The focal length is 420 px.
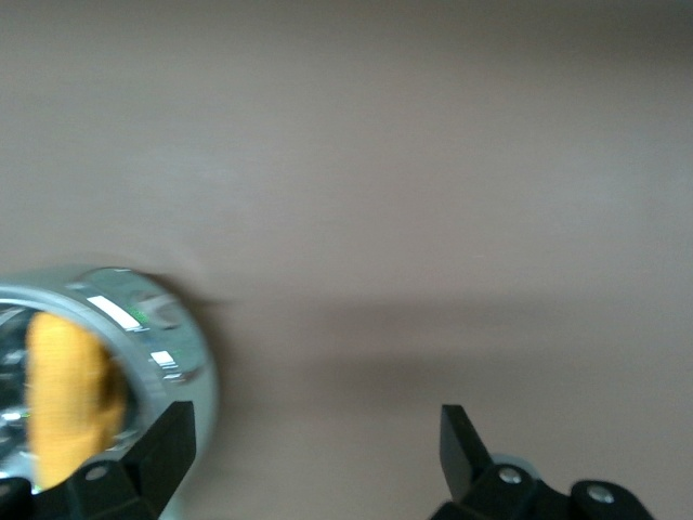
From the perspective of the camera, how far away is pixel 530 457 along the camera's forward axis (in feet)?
1.49

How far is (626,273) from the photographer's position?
0.45 metres

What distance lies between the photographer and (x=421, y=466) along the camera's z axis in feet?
1.47

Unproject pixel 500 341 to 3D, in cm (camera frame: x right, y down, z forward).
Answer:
(16.1, 8.5, 44.4)

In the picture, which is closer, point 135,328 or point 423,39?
point 135,328

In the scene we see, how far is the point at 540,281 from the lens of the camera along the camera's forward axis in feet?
1.45

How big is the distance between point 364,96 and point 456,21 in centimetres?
12.2

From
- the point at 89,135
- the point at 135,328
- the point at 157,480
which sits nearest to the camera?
the point at 157,480

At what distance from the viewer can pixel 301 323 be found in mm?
430

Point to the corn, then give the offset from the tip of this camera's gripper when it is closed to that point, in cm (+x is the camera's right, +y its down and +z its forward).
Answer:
(64,395), offset (-22.4, 5.1, 17.8)

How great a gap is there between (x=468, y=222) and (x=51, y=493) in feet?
1.30

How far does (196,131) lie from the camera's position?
413mm

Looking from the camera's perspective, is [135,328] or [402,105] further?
[402,105]

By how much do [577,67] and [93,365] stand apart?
0.54m

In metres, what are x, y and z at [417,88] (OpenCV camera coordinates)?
(0.069, -0.175, 0.423)

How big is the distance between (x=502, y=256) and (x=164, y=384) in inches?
13.35

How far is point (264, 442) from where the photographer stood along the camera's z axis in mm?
436

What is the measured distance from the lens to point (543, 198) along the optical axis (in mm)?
437
